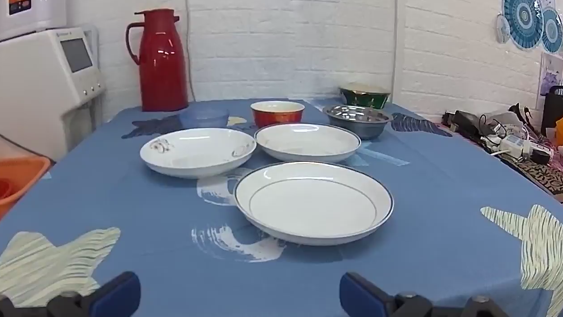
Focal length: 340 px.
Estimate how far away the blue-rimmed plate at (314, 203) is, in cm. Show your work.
Actual span ≈ 17.3 cm
Edge pixels: (234, 197), (392, 210)
Apparent span = sqrt((392 - 234)^2 + (210 - 197)^2) = 159 px
Distance from the camera = focal length * actual span / apparent span = 340 * 17.3 / 159 = 37.0 cm
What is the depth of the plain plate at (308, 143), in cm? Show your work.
Actual span ≈ 17.7 cm
Edge pixels: (256, 140), (361, 145)
Apparent span = sqrt((361 - 256)^2 + (145 - 140)^2) = 105 px
Distance from the camera = focal length * actual span / apparent span = 340 * 17.7 / 105 = 57.3 cm
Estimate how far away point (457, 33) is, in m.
0.969
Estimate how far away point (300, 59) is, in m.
0.995
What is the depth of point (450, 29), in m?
0.965
